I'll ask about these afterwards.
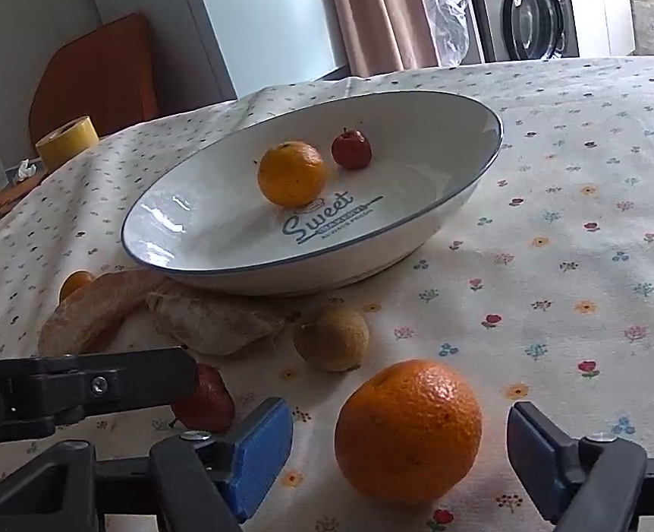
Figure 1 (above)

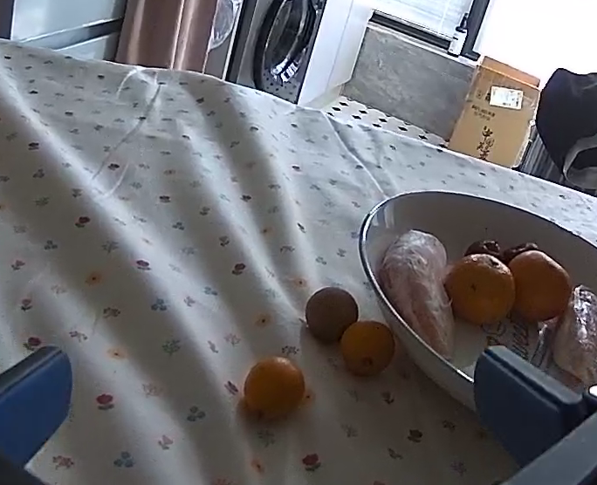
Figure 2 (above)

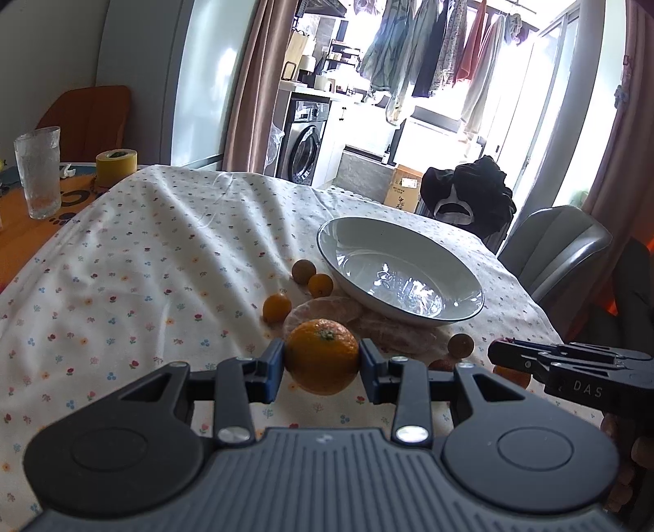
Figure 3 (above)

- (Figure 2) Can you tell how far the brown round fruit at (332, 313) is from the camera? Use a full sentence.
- The brown round fruit at (332, 313) has a depth from the camera of 31.0 cm.
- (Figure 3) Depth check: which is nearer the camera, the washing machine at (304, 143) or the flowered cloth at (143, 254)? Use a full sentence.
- Out of the washing machine at (304, 143) and the flowered cloth at (143, 254), closest to the camera is the flowered cloth.
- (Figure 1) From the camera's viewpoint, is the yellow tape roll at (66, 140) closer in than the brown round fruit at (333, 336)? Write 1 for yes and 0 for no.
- 0
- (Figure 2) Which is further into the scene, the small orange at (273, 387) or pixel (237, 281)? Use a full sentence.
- Of the two, the small orange at (273, 387) and pixel (237, 281), the farther is pixel (237, 281).
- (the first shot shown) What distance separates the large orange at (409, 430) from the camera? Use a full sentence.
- The z-distance from the camera to the large orange at (409, 430) is 13.3 cm.
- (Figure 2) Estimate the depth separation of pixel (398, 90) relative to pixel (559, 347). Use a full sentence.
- The difference in camera distance, pixel (398, 90) minus pixel (559, 347), is 252.1 cm.
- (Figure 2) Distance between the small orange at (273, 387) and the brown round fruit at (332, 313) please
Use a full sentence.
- Measured point to point, the small orange at (273, 387) and the brown round fruit at (332, 313) are 6.6 cm apart.
